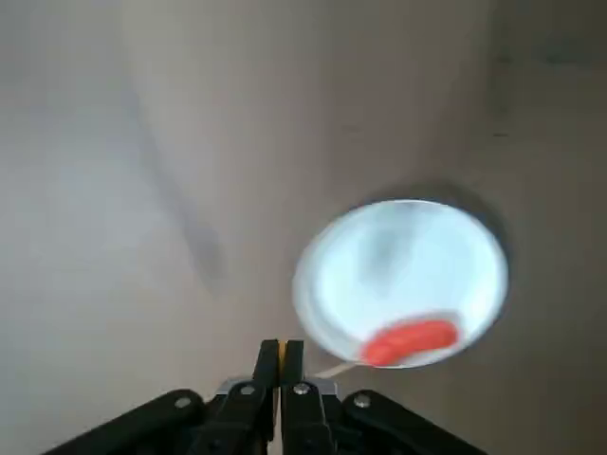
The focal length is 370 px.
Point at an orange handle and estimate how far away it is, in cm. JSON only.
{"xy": [408, 338], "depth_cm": 35.1}
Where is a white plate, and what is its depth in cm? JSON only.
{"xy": [395, 261], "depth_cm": 33.8}
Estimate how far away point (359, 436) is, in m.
0.099
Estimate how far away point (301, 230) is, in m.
0.332
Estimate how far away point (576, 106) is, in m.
0.279
